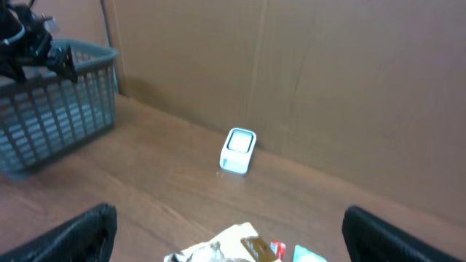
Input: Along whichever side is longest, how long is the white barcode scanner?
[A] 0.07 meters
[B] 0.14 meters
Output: B
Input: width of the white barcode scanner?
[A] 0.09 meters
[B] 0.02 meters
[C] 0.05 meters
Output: A
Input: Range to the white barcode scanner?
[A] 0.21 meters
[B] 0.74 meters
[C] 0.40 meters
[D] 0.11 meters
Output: B
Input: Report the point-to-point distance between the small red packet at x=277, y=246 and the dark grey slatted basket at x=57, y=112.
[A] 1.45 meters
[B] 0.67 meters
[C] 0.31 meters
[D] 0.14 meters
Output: B
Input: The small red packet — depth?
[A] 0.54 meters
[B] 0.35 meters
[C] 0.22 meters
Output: A
